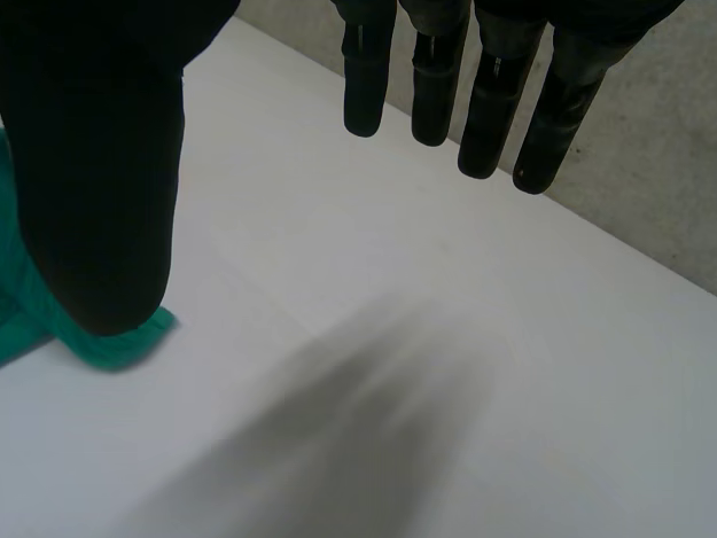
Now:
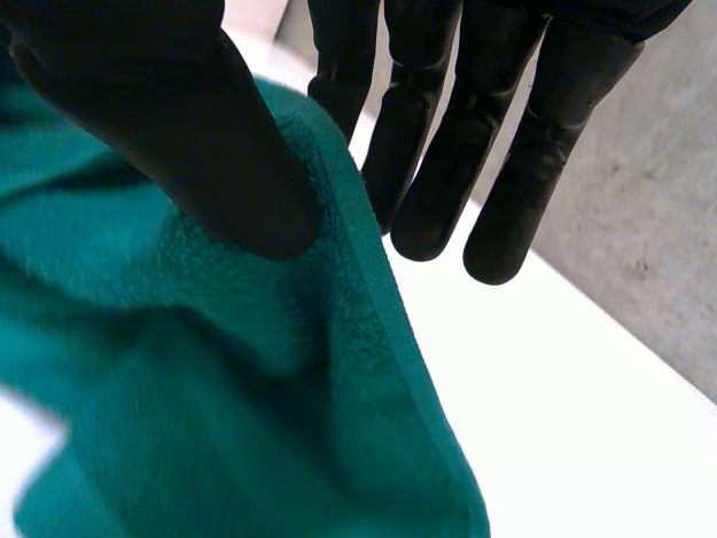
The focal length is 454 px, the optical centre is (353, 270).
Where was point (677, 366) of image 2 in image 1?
[617, 233]
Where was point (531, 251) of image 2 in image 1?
hidden
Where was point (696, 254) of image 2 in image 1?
[617, 129]
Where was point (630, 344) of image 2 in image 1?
[573, 221]
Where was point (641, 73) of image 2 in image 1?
out of view
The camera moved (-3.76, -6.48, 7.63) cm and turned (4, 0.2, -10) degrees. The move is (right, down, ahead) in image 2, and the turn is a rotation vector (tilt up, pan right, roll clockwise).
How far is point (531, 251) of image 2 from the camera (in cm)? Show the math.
In image 1: hidden, so can't triangulate
Depth by eye ≈ 66.2 cm
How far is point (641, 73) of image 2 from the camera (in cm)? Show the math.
In image 1: out of view, so can't triangulate
Depth by eye ≈ 55.4 cm
